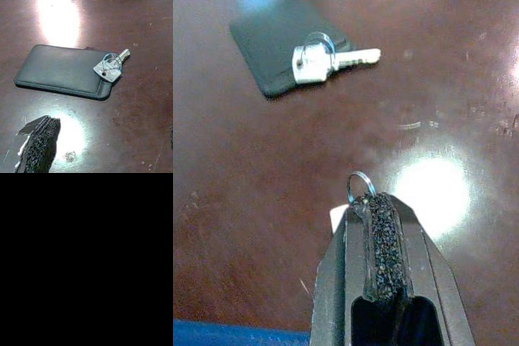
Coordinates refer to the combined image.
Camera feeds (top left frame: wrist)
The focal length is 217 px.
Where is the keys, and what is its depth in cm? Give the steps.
Position in the image: (110, 68)
Endpoints: (105, 55), (121, 71)
Span in pixels = √((121 - 105)² + (71 - 55)²) = 23 px
True span ≈ 2.6 cm
Distance from the camera = focal length · true span / span in pixels = 217 · 2.6 / 23 = 24.5 cm
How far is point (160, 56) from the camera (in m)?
0.245
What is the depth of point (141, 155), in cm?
18.0
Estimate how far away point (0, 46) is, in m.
0.275
